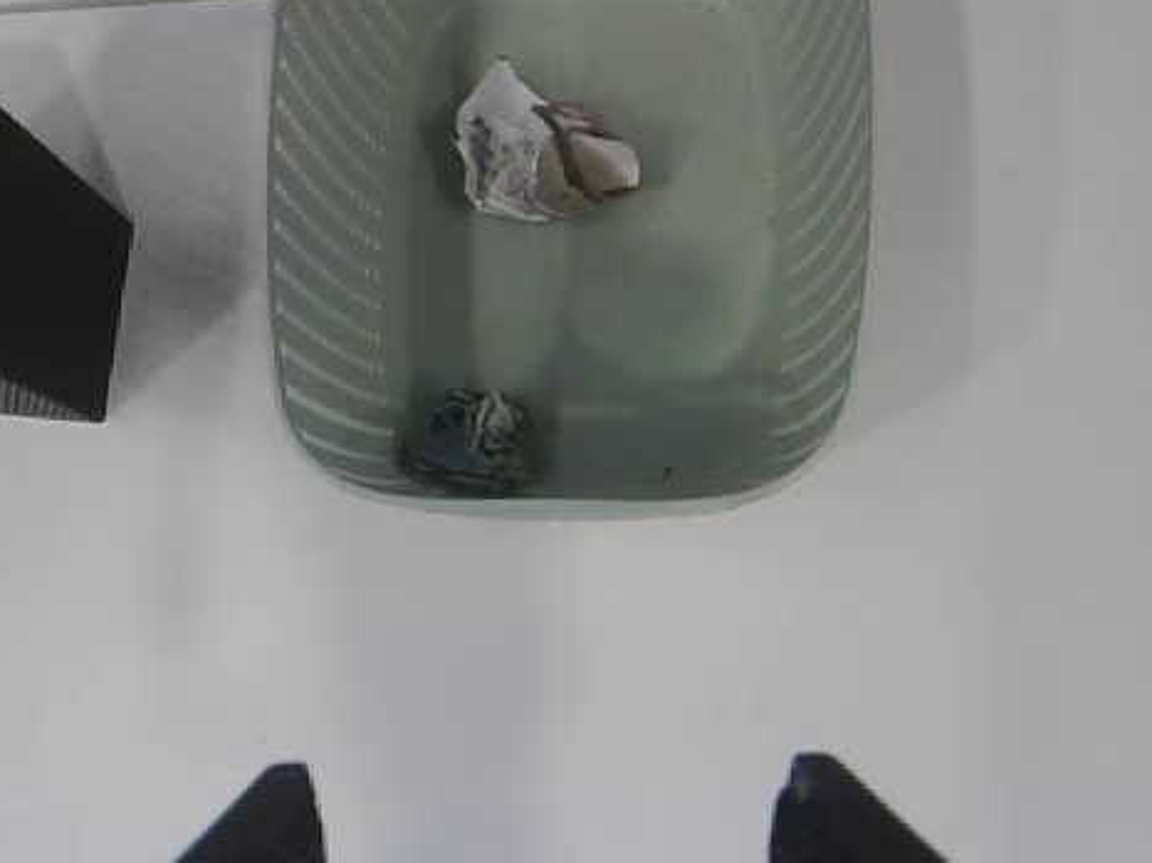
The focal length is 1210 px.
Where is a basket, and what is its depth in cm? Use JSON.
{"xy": [310, 238], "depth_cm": 34.8}
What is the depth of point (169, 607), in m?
0.40
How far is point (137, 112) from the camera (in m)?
0.43
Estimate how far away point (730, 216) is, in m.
0.40
